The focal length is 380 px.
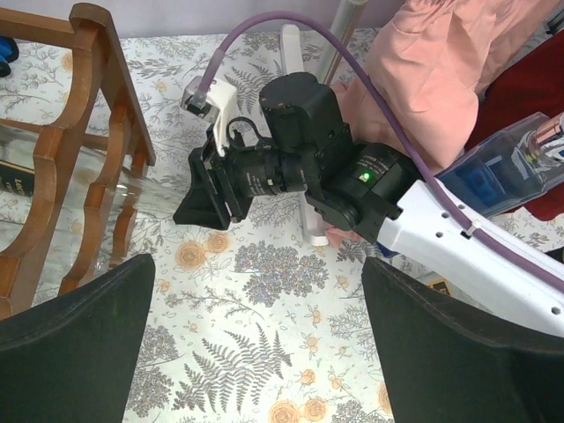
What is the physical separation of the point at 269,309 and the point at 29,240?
321 millimetres

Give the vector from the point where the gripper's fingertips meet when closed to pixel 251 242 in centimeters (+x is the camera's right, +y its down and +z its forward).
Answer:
(-3.4, 2.4, 38.2)

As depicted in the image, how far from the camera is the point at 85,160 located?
1.606 ft

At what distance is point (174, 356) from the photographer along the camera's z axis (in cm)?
46.8

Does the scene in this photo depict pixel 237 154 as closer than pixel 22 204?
Yes

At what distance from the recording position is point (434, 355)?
8.8 cm

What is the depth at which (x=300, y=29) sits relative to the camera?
2.157ft

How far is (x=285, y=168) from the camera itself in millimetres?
389

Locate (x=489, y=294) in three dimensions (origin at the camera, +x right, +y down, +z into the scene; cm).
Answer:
(16.4, 6.6, 30.5)

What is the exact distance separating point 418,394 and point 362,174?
260 millimetres

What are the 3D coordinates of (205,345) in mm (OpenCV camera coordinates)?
(-98, 171, 479)

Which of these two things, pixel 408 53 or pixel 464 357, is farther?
pixel 408 53

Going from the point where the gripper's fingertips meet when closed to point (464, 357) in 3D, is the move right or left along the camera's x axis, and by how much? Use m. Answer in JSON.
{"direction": "right", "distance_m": 0.045}

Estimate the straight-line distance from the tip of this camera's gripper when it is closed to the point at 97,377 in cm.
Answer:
7.0

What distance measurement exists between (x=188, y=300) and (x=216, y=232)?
0.099 m

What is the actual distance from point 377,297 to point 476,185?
0.881ft

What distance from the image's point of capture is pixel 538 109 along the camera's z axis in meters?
0.542

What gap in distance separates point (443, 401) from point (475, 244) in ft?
0.824

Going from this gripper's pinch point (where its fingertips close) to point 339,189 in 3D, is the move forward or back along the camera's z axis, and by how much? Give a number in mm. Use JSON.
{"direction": "forward", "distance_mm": 195}

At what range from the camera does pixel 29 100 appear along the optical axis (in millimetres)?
536

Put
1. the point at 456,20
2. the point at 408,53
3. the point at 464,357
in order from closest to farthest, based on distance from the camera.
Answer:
the point at 464,357 → the point at 408,53 → the point at 456,20

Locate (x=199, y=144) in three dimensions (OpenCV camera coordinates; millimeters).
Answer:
(-124, -99, 562)

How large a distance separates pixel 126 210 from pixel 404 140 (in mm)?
353

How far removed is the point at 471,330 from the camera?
0.258ft

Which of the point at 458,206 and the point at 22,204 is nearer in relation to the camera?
the point at 458,206

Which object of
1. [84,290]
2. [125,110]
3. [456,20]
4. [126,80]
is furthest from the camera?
[125,110]

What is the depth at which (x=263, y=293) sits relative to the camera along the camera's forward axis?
0.512 metres
